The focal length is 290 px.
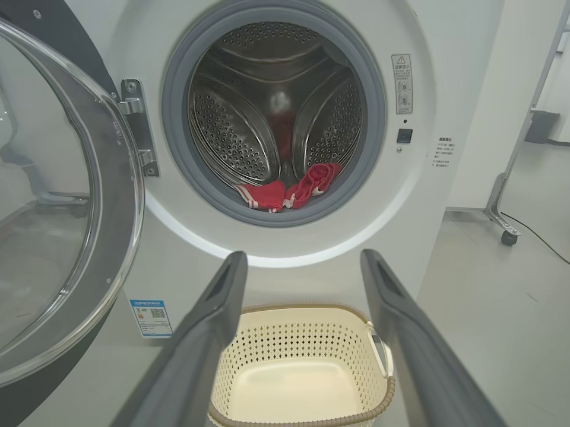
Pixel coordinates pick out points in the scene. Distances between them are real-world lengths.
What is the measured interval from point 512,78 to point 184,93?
3.499 feet

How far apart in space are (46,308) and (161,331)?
0.34 m

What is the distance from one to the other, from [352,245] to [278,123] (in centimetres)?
37.9

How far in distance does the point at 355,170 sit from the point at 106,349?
580 millimetres

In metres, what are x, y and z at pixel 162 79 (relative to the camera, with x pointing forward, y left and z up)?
(0.402, 0.165, 0.181)

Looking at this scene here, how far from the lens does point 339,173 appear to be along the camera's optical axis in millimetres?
478

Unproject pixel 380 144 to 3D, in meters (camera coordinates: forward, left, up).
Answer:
(0.443, -0.148, 0.107)

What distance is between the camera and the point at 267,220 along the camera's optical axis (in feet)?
1.66

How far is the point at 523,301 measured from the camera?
2.394 ft

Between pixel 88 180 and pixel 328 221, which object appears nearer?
pixel 88 180

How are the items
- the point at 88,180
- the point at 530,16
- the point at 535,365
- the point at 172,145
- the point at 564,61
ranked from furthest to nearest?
the point at 564,61
the point at 530,16
the point at 535,365
the point at 172,145
the point at 88,180

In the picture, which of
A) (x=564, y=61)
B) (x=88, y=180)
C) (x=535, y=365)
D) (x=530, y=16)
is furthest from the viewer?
(x=564, y=61)

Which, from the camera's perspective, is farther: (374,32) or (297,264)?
(297,264)

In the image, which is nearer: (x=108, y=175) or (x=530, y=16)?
(x=108, y=175)

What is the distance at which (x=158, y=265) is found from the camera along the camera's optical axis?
0.54 meters

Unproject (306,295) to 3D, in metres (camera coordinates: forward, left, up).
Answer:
(0.561, -0.042, -0.160)

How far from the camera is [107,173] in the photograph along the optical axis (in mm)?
323

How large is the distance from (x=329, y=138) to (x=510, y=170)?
81.7 centimetres

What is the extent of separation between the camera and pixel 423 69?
1.275ft

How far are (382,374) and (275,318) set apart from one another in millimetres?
219

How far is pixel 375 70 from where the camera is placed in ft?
1.30

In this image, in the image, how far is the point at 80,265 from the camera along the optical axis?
1.079 ft

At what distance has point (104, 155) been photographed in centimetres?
31.4
